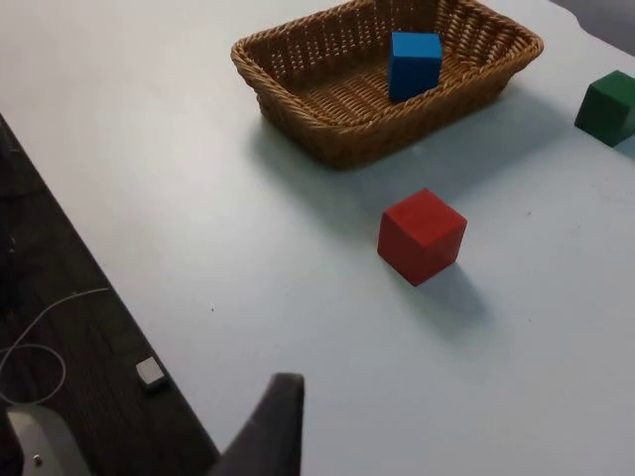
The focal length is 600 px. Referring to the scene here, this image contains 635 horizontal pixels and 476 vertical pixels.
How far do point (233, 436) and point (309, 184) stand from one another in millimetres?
260

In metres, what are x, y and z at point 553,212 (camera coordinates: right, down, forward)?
(0.218, -0.039, 0.561)

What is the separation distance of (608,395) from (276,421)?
412mm

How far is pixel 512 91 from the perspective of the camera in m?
0.69

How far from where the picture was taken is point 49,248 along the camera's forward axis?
1.51 metres

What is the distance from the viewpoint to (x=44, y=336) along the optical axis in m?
1.34

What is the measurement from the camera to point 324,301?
483 mm

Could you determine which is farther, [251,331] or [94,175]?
[94,175]

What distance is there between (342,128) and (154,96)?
0.26 meters

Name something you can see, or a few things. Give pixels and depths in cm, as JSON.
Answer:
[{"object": "red cube", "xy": [422, 235], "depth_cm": 46.6}, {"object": "blue cube", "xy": [416, 61], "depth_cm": 62.3}, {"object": "basket", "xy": [327, 130], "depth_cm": 52.4}, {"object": "green cube", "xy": [607, 108], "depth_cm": 61.6}]

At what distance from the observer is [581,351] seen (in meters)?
0.46

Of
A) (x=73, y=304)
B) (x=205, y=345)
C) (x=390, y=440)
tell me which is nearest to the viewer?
(x=390, y=440)

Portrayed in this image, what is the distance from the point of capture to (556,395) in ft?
1.42

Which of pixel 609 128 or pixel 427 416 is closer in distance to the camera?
pixel 427 416

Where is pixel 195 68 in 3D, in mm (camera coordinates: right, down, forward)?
(-140, -218, 708)

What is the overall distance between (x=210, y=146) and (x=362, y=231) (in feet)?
0.62

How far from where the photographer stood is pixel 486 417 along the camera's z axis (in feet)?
1.38

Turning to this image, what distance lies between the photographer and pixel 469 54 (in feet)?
2.33
